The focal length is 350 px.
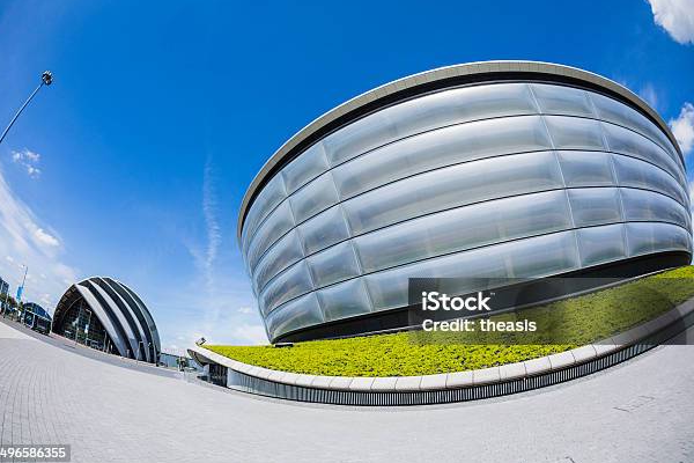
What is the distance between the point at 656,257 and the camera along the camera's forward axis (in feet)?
59.0

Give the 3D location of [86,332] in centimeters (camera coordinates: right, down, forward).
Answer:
(-3739, 1451, 4977)

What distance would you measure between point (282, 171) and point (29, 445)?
17.1 meters

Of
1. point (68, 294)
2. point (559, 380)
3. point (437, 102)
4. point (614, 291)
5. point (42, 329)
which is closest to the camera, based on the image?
point (559, 380)

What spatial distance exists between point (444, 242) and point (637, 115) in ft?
48.9

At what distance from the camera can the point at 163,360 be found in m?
42.2

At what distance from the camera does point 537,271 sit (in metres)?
14.3

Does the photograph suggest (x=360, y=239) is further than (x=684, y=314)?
Yes

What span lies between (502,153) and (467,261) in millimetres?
4897

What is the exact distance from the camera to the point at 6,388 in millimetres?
6963

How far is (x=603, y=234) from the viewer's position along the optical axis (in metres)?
15.3

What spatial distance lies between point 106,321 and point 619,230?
55174mm

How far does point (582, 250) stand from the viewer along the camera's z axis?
1472 cm

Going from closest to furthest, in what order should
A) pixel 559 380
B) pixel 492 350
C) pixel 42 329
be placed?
pixel 559 380, pixel 492 350, pixel 42 329

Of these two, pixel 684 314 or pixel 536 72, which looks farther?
pixel 536 72

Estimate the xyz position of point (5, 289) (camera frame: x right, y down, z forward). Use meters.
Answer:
(-35.02, 5.99, 35.54)

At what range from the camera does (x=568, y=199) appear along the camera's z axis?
14885 millimetres

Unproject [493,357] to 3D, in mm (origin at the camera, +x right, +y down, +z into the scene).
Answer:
(3956, 3401, 9485)

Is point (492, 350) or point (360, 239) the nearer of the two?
point (492, 350)

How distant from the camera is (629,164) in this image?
17331 millimetres

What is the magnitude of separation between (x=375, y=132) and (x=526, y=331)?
10.6m

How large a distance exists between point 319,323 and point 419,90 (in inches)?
487

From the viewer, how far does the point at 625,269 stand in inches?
631
